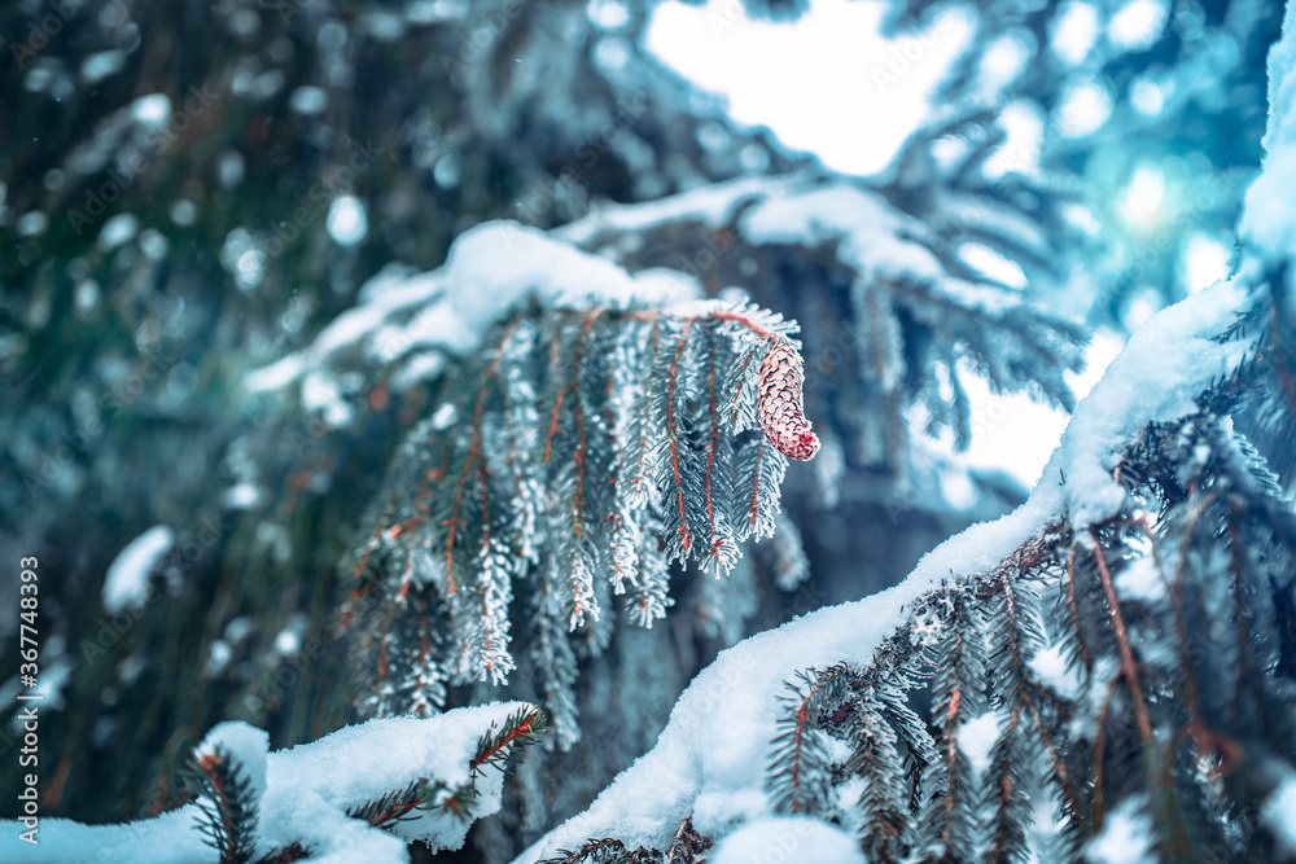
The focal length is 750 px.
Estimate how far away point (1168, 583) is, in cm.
47.1
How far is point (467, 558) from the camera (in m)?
0.69
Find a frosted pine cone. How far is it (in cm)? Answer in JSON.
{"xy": [784, 403], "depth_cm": 53.8}
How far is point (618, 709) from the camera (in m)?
0.90
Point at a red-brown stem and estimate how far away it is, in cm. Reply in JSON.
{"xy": [671, 433], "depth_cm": 62.1}
